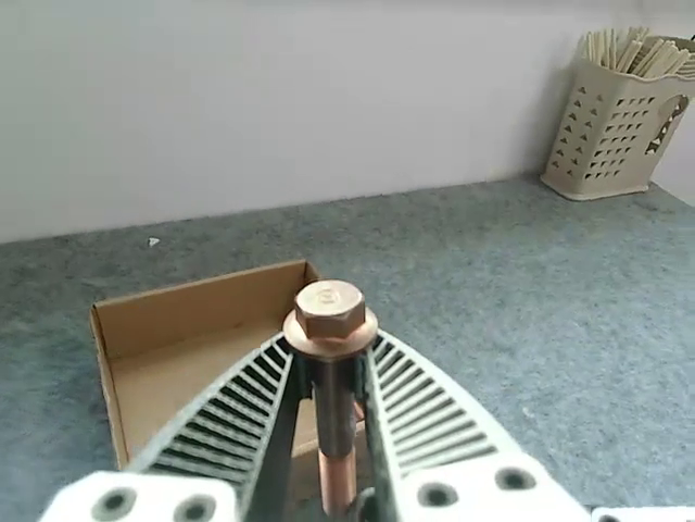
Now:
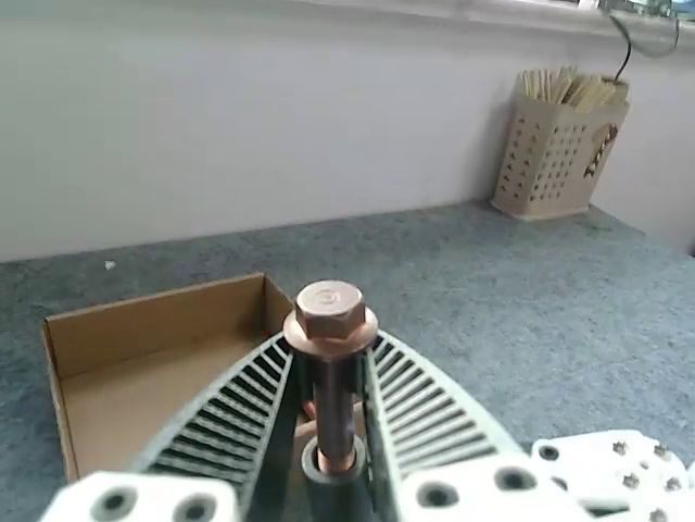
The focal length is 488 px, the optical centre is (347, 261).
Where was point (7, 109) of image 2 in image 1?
[52, 85]
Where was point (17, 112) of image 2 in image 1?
[62, 88]
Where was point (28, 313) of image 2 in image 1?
[78, 291]
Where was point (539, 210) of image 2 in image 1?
[594, 189]
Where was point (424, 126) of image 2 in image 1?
[477, 99]
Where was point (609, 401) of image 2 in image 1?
[660, 407]
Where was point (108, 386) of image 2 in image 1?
[154, 370]
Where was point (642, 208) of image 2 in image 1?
out of view
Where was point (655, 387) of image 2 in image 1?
out of view
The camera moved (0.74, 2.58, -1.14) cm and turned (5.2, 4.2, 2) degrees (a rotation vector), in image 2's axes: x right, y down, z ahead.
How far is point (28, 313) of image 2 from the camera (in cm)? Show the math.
Match in image 1: (78, 291)
Lens distortion: small
Corrected for the turn = (78, 291) rotated by (-5.2, -4.2, -2) degrees = (28, 349)
Disparity in y = 349 - 313 = 36 px
Pixels from centre = 349 - 261 = 88 px
Depth = (focal length * move down - pixels from centre * move ahead) / disparity = (488 * 2.58 - 88 * (-1.14)) / 36 = (1259.04 - (-100.32)) / 36 = 1359.36 / 36 = 37.8 cm
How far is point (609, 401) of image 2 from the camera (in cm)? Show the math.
Match in image 1: (660, 407)
Lens distortion: small
Corrected for the turn = (660, 407) rotated by (-5.2, -4.2, -2) degrees = (626, 439)
Disparity in y = 439 - 401 = 38 px
Pixels from centre = 439 - 261 = 178 px
Depth = (focal length * move down - pixels from centre * move ahead) / disparity = (488 * 2.58 - 178 * (-1.14)) / 38 = (1259.04 - (-202.92)) / 38 = 1461.96 / 38 = 38.5 cm
